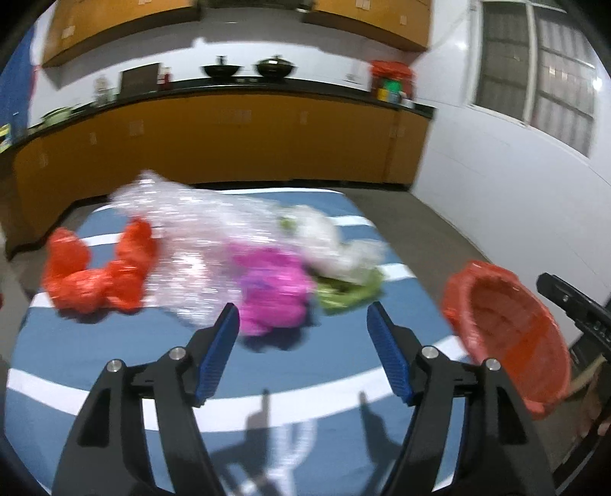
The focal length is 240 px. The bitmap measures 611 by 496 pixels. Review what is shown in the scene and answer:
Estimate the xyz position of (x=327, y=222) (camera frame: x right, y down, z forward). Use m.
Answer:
(0.027, -0.033, 0.281)

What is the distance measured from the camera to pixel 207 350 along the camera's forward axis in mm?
74

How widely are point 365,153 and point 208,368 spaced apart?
190.8cm

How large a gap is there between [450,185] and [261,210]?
1851 millimetres

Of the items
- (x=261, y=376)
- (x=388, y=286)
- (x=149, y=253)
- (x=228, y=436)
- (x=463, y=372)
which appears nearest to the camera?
(x=463, y=372)

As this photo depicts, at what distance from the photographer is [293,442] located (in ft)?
0.427

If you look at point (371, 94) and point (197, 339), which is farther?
point (371, 94)

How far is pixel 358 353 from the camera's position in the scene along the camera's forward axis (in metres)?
0.202

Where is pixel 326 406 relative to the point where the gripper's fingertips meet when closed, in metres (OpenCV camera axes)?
(0.018, 0.092, 0.027)

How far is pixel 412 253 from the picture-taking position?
4.156ft

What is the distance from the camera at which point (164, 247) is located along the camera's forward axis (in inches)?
8.64

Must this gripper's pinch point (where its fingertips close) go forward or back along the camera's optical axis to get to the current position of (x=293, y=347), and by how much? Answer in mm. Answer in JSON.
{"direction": "forward", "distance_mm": 71}

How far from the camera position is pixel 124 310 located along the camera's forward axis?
195 mm

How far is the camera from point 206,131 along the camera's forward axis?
1324 millimetres

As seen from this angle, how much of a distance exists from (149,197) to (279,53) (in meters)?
2.096

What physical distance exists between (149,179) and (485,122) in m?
1.923

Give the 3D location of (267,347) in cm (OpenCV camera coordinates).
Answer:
(-3.4, 9.0, 19.9)

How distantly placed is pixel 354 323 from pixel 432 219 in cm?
176.6

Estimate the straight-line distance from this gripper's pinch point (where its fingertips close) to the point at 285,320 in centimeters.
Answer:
6.3

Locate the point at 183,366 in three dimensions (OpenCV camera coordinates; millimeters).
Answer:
(-41, 39, 64)

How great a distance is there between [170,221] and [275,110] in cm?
146.5

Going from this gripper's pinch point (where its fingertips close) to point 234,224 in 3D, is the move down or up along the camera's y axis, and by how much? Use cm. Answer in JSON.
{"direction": "up", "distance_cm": 6.1}

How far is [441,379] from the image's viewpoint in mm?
57

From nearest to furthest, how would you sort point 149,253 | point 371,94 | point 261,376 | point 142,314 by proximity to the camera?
point 261,376 < point 142,314 < point 149,253 < point 371,94

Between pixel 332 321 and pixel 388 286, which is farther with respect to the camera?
pixel 388 286

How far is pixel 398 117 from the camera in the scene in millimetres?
1573

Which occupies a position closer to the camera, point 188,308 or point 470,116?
point 188,308
